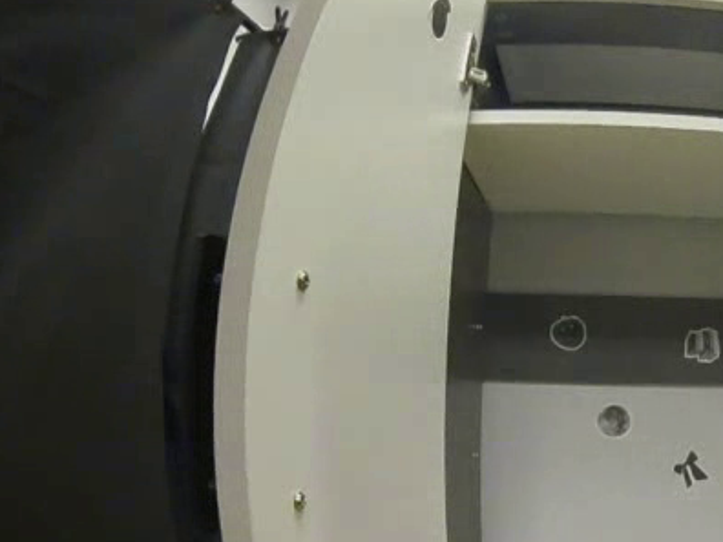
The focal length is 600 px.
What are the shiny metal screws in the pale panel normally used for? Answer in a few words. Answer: Fastening parts together
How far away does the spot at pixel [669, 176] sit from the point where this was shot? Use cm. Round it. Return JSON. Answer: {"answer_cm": 48}
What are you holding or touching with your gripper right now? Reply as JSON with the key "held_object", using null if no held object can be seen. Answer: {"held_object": null}
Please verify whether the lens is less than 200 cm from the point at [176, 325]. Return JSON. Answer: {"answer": true}
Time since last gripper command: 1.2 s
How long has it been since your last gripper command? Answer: It has been 1.2 s since my last gripper command.
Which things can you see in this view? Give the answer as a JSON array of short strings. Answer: ["pale curved-looking panel", "metal screws", "small metal fitting", "white shelf", "dark strip with outlined drawings", "round grey moon-like picture", "black bow-shaped picture", "large black surface"]
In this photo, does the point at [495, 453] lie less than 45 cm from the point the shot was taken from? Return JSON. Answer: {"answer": false}
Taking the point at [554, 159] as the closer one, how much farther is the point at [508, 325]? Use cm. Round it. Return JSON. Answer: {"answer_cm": 14}
